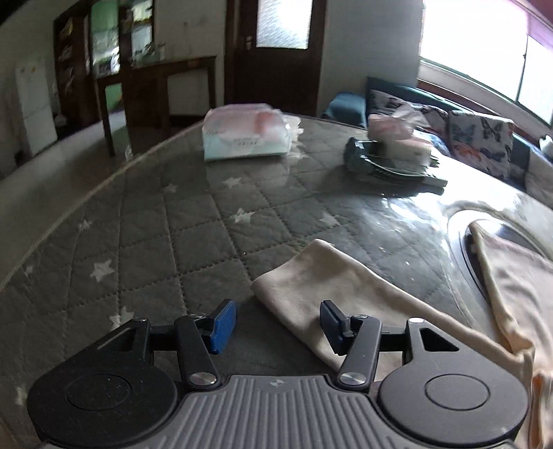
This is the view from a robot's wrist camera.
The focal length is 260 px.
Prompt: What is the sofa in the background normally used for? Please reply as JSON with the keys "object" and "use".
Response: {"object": "sofa", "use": "sitting and relaxing"}

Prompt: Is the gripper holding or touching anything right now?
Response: The gripper's jaws are open and don't appear to be holding anything, though they are close to a beige cloth.

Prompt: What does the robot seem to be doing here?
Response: It seems to be handling or about to handle the beige cloth lying on the table, perhaps to fold or straighten it.

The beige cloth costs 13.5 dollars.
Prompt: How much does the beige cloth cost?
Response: 13.5 dollars

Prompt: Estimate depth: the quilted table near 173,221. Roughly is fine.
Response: approx. 24 centimetres

